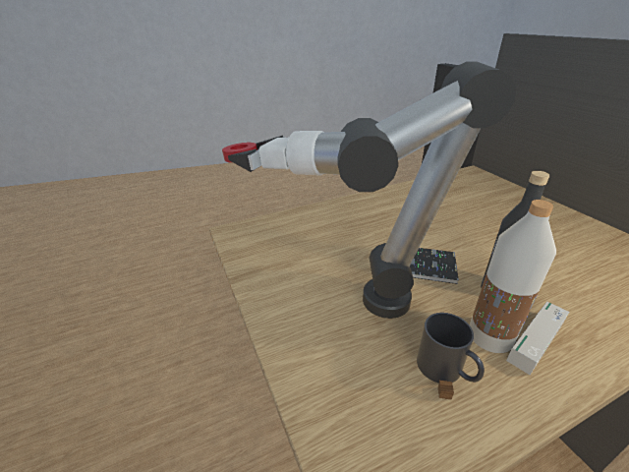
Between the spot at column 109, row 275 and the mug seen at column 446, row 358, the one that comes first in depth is the mug seen at column 446, row 358.
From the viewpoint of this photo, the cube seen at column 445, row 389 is 59.5 cm away.
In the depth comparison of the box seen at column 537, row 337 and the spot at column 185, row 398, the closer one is the box seen at column 537, row 337.
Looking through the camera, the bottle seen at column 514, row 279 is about 58.4 cm away.
